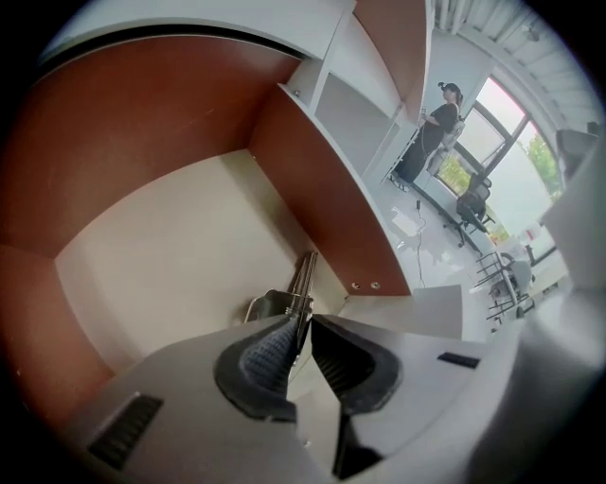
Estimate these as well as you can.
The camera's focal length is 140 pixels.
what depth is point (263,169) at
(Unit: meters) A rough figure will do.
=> 0.17 meters
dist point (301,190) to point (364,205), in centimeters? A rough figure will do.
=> 7 centimeters
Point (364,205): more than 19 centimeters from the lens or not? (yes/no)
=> no
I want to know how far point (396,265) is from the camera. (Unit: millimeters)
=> 147 millimeters
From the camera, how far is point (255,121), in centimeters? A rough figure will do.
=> 13 centimeters
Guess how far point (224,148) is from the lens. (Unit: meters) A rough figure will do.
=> 0.14 meters
